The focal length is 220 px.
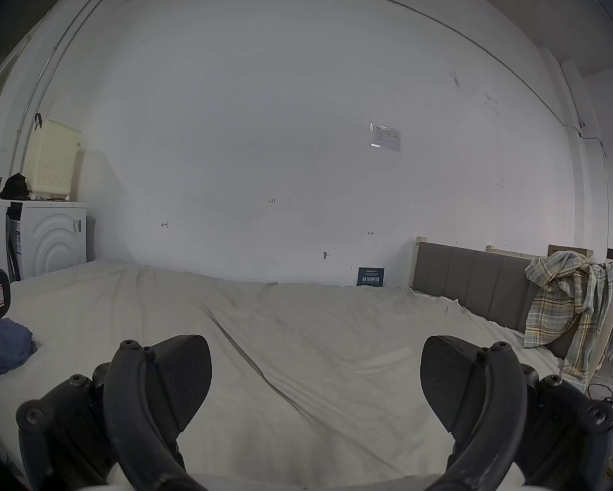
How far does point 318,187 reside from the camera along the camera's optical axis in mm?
1246

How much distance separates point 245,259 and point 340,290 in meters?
0.557

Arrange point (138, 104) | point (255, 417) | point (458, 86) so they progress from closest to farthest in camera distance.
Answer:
point (255, 417), point (138, 104), point (458, 86)

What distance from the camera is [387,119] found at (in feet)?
4.133

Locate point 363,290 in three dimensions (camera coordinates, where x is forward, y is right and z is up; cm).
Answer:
(118.0, 31.3, -24.9)

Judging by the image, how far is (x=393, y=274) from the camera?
136.2 cm

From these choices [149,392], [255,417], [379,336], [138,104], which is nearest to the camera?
[149,392]

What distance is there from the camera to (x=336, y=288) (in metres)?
1.176

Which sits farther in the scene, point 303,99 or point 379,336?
point 303,99

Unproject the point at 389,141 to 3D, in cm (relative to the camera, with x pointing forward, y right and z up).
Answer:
(127.6, 54.0, 68.1)

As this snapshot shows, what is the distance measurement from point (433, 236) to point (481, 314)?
801mm

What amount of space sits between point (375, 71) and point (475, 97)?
43.28 inches

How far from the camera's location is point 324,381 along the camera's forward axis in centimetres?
43.5

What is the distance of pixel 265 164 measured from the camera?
1.188m

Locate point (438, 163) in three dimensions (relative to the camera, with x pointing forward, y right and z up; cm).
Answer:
(134.1, 95.5, 58.7)

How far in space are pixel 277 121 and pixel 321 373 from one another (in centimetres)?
126.3

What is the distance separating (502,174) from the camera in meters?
1.438

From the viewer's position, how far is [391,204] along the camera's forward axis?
4.324 feet

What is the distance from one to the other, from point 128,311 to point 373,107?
1679mm

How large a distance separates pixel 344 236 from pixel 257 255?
1.694ft

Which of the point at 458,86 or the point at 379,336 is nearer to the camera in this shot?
the point at 379,336

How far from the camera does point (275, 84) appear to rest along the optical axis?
113.2cm

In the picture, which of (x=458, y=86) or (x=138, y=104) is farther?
(x=458, y=86)
